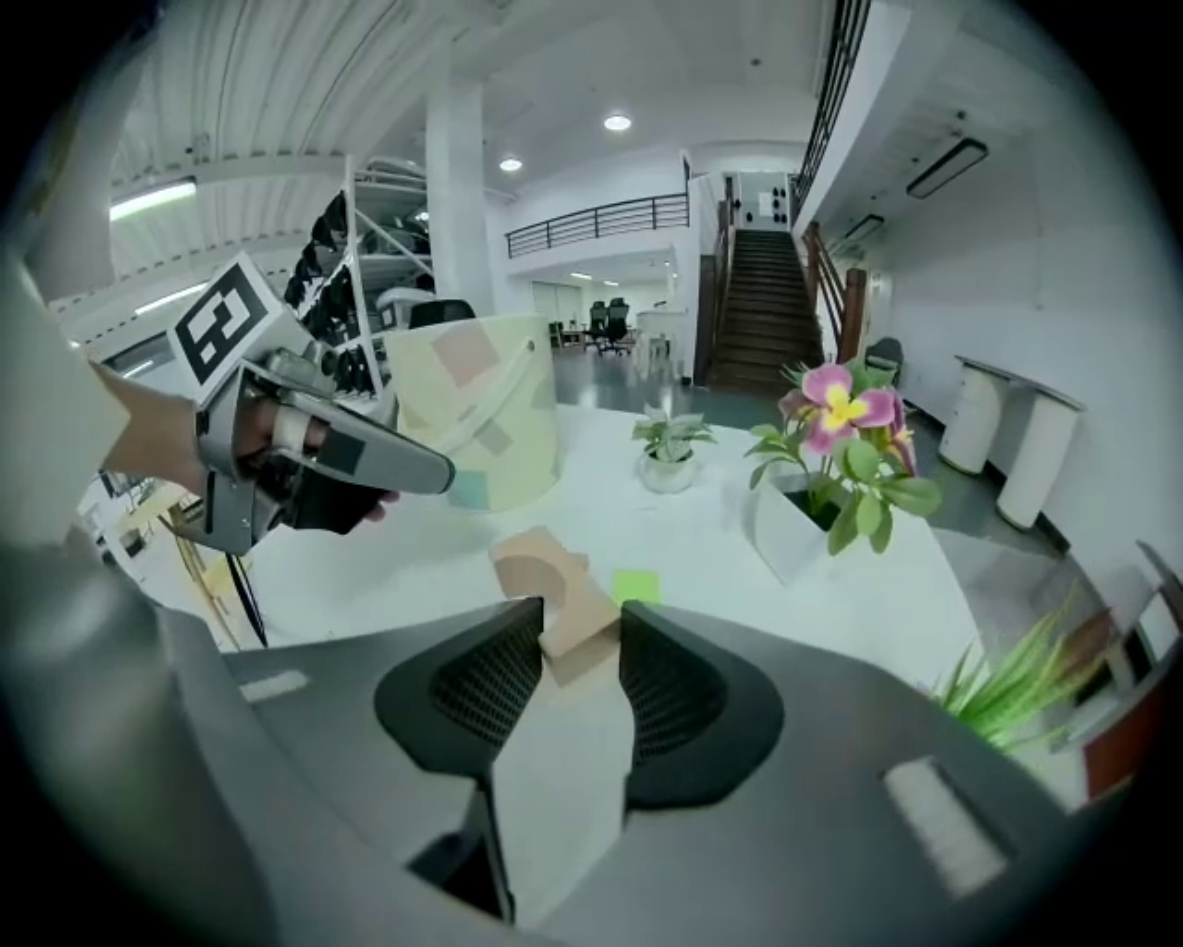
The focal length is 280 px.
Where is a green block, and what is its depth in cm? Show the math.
Pixel: (636, 587)
Opposite edges: (612, 587), (660, 587)
Span in pixels = 660 − 612 = 48 px
Actual span ≈ 3.0 cm
Depth = focal length × actual span / span in pixels = 280 × 3.0 / 48 = 17.5 cm
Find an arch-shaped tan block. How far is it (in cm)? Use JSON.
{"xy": [525, 557], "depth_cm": 12.5}
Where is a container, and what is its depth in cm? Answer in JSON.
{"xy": [481, 435], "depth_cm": 23.9}
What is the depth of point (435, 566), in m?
0.216
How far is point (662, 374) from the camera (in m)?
3.168
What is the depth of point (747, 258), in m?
3.199
